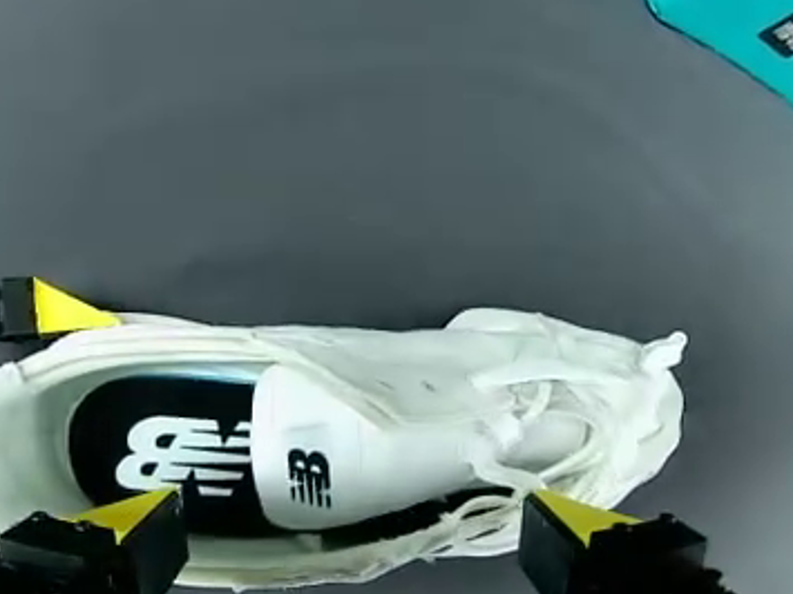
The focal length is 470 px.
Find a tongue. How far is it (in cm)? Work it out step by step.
Location: (329, 470)
Opposite edges: (253, 448), (463, 448)
Span in pixels = 463 - 253 = 210 px
True span ≈ 5.9 cm
Depth = focal length * true span / span in pixels = 470 * 5.9 / 210 = 13.2 cm
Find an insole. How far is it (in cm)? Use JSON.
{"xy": [146, 434], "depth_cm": 15.4}
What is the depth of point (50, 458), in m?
0.134
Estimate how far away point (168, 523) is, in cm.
9.8
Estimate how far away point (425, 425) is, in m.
0.125
